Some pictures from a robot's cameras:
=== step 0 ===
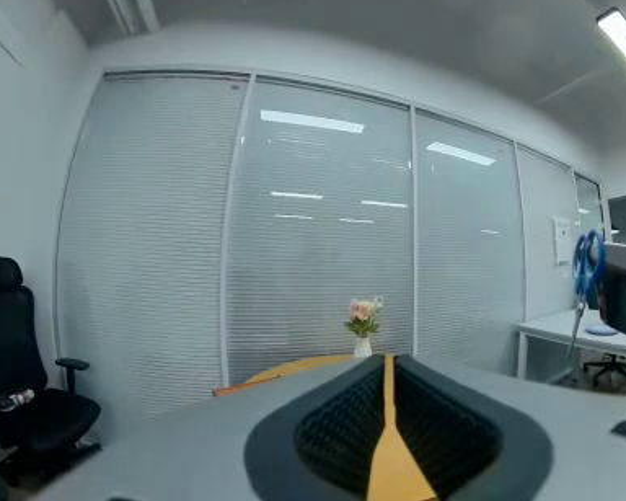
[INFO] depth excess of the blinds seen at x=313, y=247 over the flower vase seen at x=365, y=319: 0.51 m.
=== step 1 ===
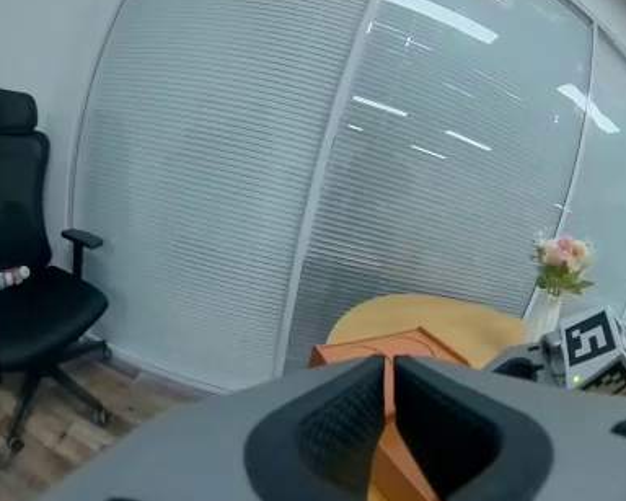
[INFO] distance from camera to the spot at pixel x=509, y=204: 0.78 m.
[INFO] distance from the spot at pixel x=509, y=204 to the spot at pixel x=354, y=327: 0.81 m.
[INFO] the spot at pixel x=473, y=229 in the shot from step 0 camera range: 1.49 m.
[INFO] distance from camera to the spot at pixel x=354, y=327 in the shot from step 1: 0.58 m.
